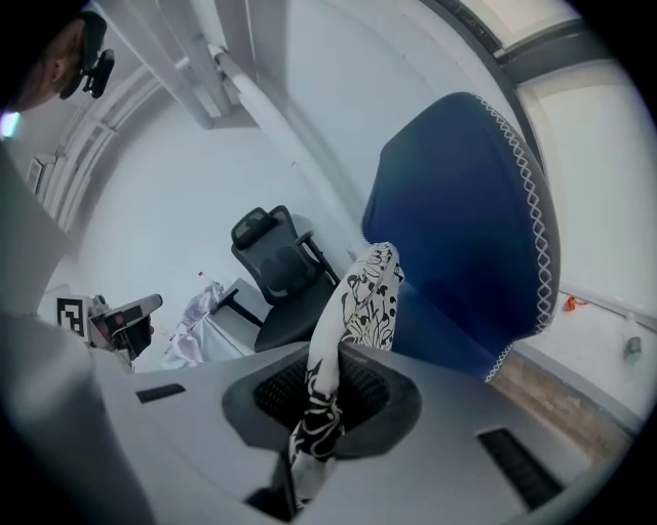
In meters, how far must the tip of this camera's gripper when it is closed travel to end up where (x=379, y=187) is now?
0.371

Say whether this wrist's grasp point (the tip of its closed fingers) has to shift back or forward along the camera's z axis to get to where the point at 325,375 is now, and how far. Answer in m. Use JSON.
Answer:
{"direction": "back", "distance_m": 0.024}

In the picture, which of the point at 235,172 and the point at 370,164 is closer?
the point at 370,164

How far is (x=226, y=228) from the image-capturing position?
1.028 m

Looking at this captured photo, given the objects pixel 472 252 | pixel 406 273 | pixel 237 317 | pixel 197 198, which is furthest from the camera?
pixel 197 198

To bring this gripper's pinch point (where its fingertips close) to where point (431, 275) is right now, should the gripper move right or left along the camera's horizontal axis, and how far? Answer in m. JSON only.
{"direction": "right", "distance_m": 0.223}

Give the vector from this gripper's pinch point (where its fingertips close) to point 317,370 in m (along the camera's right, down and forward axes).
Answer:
(0.000, 0.011, -0.022)

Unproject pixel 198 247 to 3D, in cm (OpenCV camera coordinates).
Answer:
(-101.6, -14.3, 100.0)

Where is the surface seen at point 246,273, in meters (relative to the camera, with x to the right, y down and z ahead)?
(-0.643, 0.058, 1.134)

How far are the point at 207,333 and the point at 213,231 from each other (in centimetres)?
77.8

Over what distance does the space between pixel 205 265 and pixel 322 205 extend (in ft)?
3.328

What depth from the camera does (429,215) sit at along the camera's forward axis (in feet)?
0.721

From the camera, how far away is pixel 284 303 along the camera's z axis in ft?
3.263

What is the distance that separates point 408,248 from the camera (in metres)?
0.331

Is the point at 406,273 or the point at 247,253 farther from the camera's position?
the point at 247,253

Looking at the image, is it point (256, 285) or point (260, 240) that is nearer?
point (260, 240)

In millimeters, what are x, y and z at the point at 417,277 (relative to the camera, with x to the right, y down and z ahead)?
(226, 30, 365)

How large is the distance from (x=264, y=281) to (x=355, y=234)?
68.9 cm

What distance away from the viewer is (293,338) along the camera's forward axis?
62.7cm

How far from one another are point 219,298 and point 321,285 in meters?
0.563

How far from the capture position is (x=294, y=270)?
3.373ft

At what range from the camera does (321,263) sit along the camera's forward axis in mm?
817

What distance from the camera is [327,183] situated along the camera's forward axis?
0.684m

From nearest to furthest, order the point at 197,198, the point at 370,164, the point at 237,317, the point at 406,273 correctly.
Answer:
the point at 406,273
the point at 370,164
the point at 237,317
the point at 197,198

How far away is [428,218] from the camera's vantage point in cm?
22.5

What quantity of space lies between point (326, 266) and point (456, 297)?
0.648 m

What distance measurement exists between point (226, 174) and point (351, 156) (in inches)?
37.24
